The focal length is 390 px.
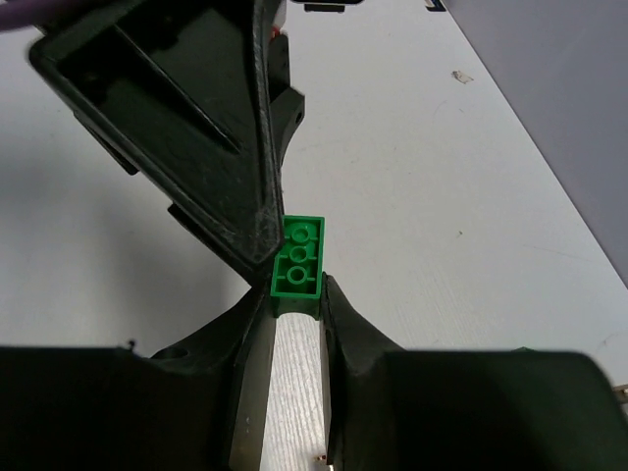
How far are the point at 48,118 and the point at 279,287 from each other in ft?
1.310

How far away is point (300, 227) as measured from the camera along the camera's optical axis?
133 millimetres

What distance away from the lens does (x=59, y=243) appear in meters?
0.333

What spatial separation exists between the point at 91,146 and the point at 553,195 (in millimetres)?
525

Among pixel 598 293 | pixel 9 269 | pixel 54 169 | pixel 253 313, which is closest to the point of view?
pixel 253 313

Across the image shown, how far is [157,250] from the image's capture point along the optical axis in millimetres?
345

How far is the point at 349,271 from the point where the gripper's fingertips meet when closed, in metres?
0.223

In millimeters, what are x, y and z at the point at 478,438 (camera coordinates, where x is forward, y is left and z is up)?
(30, -13, -16)

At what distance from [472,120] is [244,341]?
510 mm

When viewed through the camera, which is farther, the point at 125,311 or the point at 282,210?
the point at 125,311

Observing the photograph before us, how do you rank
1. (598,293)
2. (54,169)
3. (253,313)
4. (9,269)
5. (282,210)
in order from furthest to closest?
(598,293) > (54,169) > (9,269) > (282,210) > (253,313)

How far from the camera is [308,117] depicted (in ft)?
1.497

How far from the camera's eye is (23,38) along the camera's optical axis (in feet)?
1.441

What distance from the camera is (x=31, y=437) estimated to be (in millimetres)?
30

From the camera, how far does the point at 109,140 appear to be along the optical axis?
108 mm

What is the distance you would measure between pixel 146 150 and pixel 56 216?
29.9 centimetres

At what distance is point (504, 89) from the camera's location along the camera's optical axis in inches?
21.34

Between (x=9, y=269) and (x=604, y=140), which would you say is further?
(x=604, y=140)

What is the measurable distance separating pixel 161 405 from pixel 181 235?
1.129 ft

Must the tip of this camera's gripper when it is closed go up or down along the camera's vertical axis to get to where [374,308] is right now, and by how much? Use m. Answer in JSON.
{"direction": "down", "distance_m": 0.045}

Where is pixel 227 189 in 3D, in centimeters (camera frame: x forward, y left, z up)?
(11.4, 2.6, 1.5)

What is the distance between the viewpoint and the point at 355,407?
0.103 feet

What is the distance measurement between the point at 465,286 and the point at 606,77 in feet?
0.909

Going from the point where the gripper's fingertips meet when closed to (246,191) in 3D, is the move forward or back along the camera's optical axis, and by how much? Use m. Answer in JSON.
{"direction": "back", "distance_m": 0.035}

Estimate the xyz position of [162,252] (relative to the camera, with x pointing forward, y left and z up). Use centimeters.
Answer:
(34.5, 13.7, -1.0)

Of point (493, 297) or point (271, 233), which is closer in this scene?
point (271, 233)

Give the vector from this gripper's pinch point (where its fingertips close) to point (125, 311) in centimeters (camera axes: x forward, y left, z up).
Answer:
(16.6, 15.0, -4.2)
